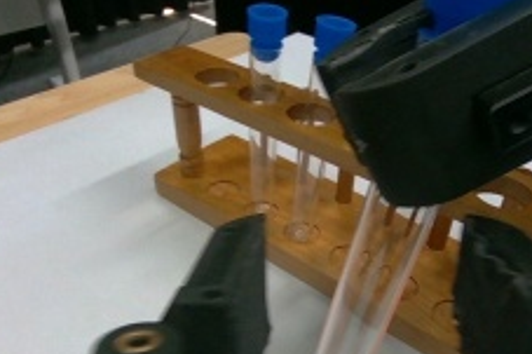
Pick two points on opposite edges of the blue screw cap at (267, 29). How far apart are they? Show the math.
Physical span ≈ 2.3 cm
Opposite edges: (267, 3), (267, 59)
Span in the image = 59 − 3 = 56 px
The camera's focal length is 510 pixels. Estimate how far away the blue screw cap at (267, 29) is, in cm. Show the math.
Depth = focal length × physical span ÷ span in the image = 510 × 2.3 ÷ 56 = 20.9 cm
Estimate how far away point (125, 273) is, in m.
0.267
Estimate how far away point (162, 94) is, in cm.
42.3
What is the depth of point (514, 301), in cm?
7.8
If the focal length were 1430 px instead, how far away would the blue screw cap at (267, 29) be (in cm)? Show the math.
Depth = focal length × physical span ÷ span in the image = 1430 × 2.3 ÷ 56 = 58.7 cm
